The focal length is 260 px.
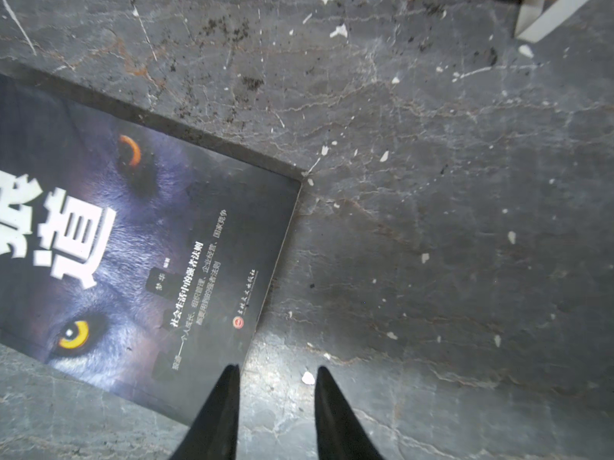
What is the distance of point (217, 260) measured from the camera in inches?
5.76

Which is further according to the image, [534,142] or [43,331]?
[534,142]

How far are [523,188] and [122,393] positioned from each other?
0.268 meters

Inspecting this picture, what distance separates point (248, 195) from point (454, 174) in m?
0.128

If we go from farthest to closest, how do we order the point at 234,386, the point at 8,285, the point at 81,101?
the point at 81,101 > the point at 8,285 > the point at 234,386

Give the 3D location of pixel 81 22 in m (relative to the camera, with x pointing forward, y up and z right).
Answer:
(0.162, 0.135, -0.157)

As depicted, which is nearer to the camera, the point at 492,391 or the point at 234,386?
the point at 234,386

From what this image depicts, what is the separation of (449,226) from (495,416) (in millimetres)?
108

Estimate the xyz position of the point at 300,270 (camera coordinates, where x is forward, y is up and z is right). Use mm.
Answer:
(163, -24, -5)

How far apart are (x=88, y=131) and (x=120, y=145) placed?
0.067ft

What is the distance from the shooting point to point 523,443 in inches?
6.56

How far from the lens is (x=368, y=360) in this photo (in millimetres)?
163

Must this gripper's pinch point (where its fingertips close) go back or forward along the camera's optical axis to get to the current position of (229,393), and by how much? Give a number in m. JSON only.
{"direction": "back", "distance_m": 0.019}

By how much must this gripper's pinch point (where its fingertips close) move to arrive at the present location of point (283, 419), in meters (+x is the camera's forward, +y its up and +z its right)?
(0.063, -0.058, -0.005)

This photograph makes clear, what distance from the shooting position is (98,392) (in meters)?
0.153

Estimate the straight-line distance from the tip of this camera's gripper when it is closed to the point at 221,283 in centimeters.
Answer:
6.9

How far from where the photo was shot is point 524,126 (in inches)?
6.88

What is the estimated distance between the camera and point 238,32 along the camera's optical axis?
6.60 inches

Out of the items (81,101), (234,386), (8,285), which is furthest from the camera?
(81,101)

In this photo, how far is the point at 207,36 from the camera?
0.546 ft

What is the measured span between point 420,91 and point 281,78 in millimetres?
88

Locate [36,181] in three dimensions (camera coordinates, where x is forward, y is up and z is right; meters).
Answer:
(0.140, 0.028, -0.166)

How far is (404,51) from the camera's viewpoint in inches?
6.80

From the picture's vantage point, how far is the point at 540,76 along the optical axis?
176 mm

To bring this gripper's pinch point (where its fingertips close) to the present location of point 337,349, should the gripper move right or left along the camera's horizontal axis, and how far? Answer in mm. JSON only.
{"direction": "right", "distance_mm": 28}

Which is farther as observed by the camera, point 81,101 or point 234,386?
point 81,101

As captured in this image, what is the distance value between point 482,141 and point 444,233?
58 millimetres
